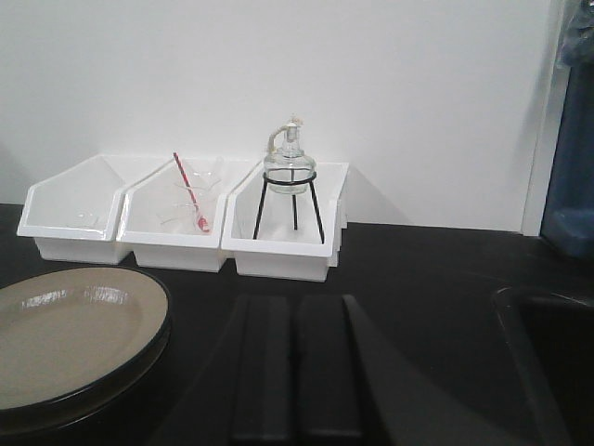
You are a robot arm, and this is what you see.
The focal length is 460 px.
Question: Tell me how far it is between the plate seen at 66,334 and the spot at pixel 336,301. Roughly is fine. Tell me briefly.
Answer: Around 0.45 m, point to point.

Question: From this vantage point, how far off is the spot at pixel 76,190? Roughly is fine. Tell me briefly.
Answer: 0.79 m, roughly.

Question: distance camera the plate seen at 66,334
Roughly is fine. Tell me briefly.
Answer: Around 0.47 m.

Question: Which is closer to where the photo was taken from, the spot at pixel 510,300 or the spot at pixel 90,92? Answer in a sentence.
Answer: It looks like the spot at pixel 510,300 is nearer.

Question: So how far away from us is the spot at pixel 336,301 in this picture? Roughly is fine. Tell me briefly.
Answer: About 0.11 m.

Question: Distance of the spot at pixel 212,366 from the lens? Roughly is fine. Tell me briefly.
Answer: Maybe 0.09 m.

Question: Distance of the spot at pixel 132,53 from the lens? Roughly is fine. Tell me briefly.
Answer: Estimated at 0.79 m.

